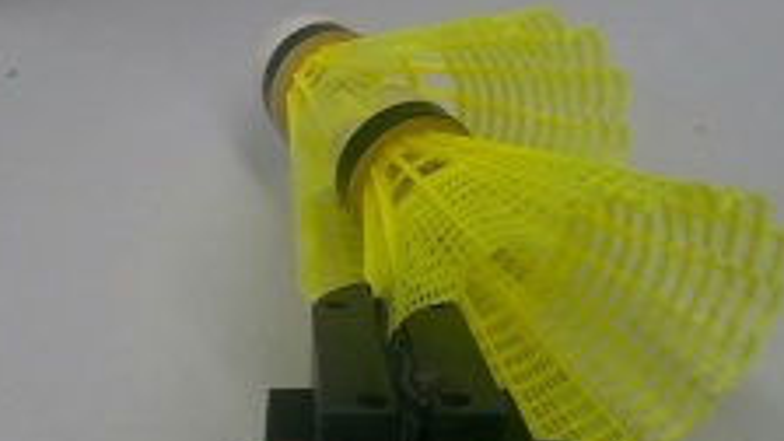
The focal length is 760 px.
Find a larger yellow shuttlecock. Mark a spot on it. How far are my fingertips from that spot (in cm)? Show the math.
Where the fingertips would meet: at (373, 341), depth ≈ 11.2 cm
Larger yellow shuttlecock: at (470, 201), depth ≈ 11.1 cm
Forward = object depth - fingertip depth = 11.1 - 11.2 = -0.1 cm
Right of the fingertips ≈ 1.4 cm
Down from the fingertips ≈ -2.1 cm
Total distance = sqrt(forward^2 + right^2 + down^2) = sqrt((-0.1)^2 + 1.4^2 + (-2.1)^2) = 2.5 cm
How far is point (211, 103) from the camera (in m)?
0.191
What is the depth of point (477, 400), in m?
0.078
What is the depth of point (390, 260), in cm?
10.8
